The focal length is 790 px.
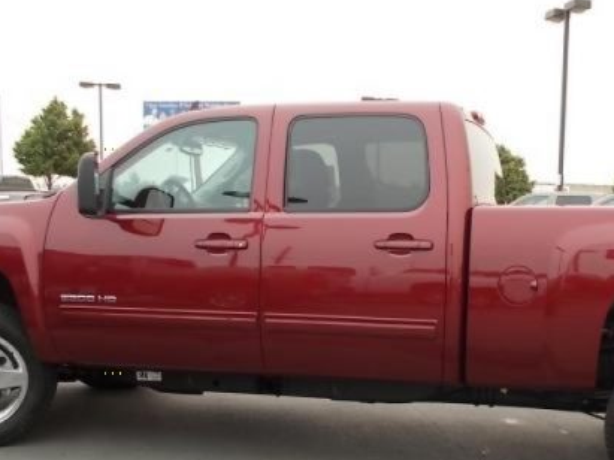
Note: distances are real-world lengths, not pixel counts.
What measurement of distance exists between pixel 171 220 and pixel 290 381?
1.12 metres

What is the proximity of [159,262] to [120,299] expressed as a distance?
1.05 ft

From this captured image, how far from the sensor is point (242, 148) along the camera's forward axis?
15.0 ft

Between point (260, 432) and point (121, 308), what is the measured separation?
1.32 metres

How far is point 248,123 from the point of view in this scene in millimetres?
4572

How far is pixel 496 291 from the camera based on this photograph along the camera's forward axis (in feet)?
12.7

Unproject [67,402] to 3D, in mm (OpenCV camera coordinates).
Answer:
(-1759, 1288, 6062)

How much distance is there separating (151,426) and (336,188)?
221 centimetres

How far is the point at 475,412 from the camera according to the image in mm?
5700

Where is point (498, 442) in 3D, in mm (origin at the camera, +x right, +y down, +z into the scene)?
(1234, 1376, 4953)

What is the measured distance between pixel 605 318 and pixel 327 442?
6.62 ft

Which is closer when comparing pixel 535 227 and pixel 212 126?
pixel 535 227

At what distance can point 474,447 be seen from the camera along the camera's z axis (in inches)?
191

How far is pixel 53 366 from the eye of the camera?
195 inches

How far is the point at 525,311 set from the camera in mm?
3832

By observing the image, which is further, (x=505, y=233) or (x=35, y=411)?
(x=35, y=411)

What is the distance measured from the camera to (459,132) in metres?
4.21

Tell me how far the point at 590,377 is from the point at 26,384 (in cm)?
329

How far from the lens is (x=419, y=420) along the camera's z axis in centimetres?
549

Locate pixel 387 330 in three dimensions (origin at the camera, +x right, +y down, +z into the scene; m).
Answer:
(0.42, 0.52, 4.06)
